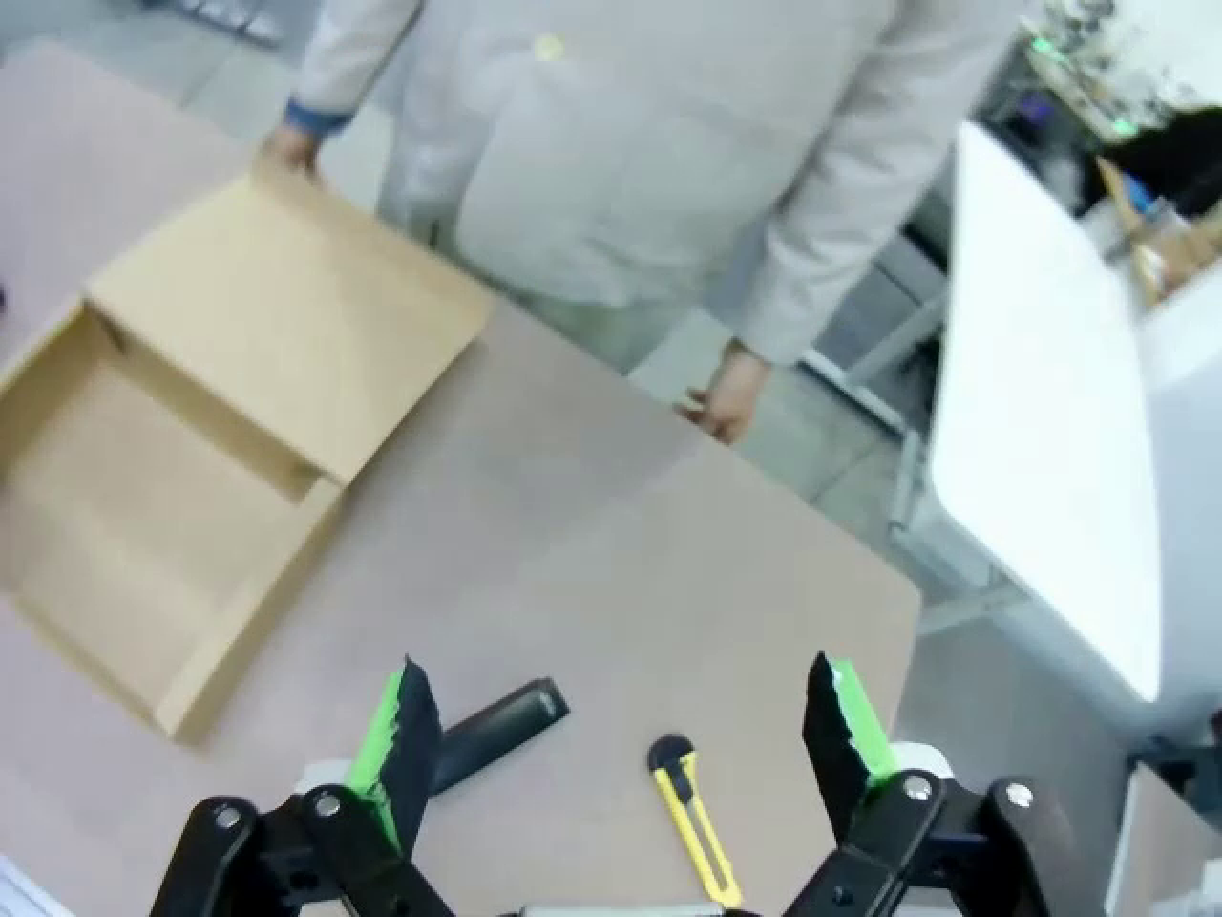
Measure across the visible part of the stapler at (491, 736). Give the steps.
Real size ≈ 3.1 cm
Edges: (477, 712), (503, 755)
Size in the image = sqrt((503 - 477)^2 + (755 - 712)^2) = 50 px
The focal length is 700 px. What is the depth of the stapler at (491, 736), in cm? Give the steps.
Depth = focal length * real size / size in the image = 700 * 3.1 / 50 = 43.4 cm
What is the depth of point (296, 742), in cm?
39.0
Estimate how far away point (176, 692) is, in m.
0.301
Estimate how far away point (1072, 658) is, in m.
1.756
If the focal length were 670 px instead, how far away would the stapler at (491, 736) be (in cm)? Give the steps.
Depth = focal length * real size / size in the image = 670 * 3.1 / 50 = 41.5 cm
